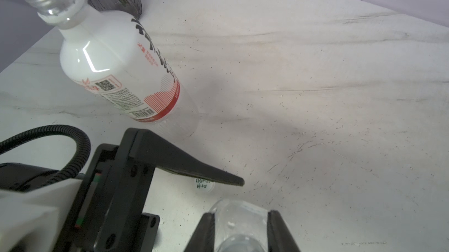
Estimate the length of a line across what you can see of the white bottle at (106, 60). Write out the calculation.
Real size ~ 7.0 cm
Opposite edges: (88, 90), (134, 17)
Apparent size = sqrt((134 - 88)**2 + (90 - 17)**2) = 86 px
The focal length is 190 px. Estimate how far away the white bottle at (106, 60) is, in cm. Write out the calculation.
Depth = focal length * real size / apparent size = 190 * 7.0 / 86 = 15.5 cm
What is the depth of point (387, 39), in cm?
34.8
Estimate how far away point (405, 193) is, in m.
0.253
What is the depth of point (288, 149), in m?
0.290
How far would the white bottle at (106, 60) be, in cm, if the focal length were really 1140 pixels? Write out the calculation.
Depth = focal length * real size / apparent size = 1140 * 7.0 / 86 = 92.8 cm
